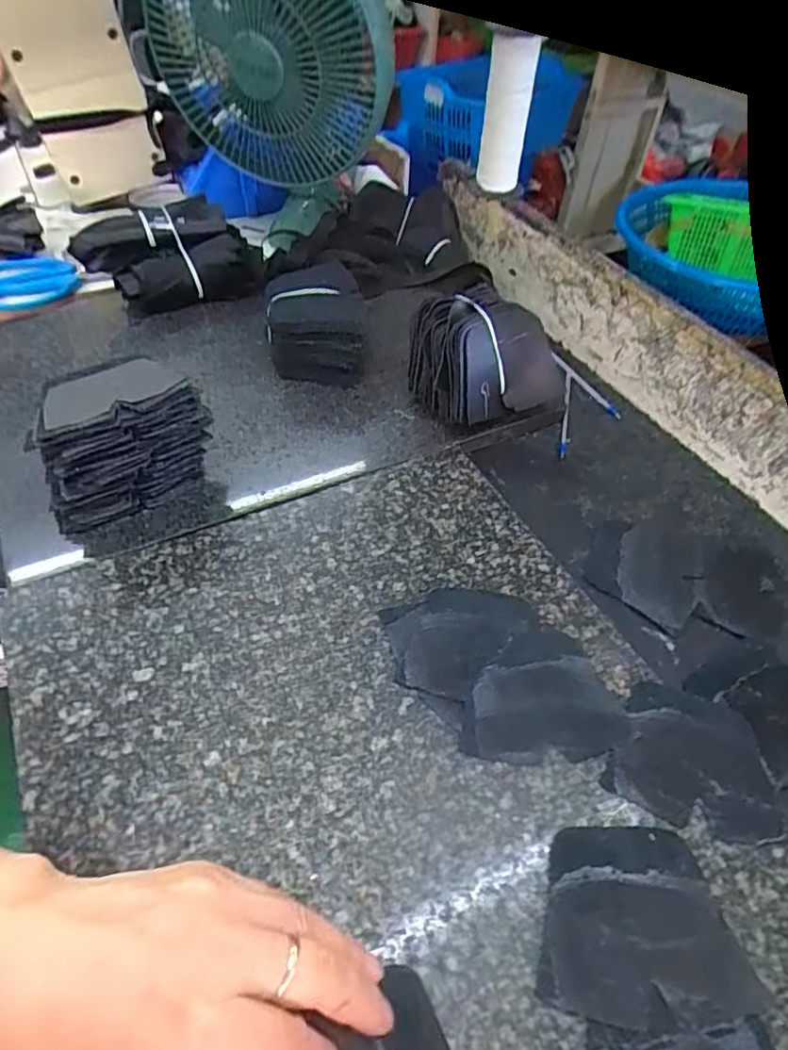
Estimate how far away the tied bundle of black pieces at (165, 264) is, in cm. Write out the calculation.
Opposite edges: (85, 270), (247, 240)
True span ≈ 16.7 cm
Span in pixels = √((247 − 85)² + (270 − 240)²) = 165 px
Focal length ≈ 600 px
Depth = focal length × true span ÷ span in pixels = 600 × 16.7 ÷ 165 = 60.7 cm
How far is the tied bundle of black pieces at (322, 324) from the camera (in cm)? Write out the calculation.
Opposite edges: (324, 263), (324, 385)
True span ≈ 11.1 cm
Span in pixels = 385 − 263 = 122 px
Depth = focal length × true span ÷ span in pixels = 600 × 11.1 ÷ 122 = 54.6 cm
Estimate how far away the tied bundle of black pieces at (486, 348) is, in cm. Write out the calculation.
Opposite edges: (407, 371), (561, 371)
True span ≈ 13.2 cm
Span in pixels = 561 − 407 = 154 px
Depth = focal length × true span ÷ span in pixels = 600 × 13.2 ÷ 154 = 51.4 cm
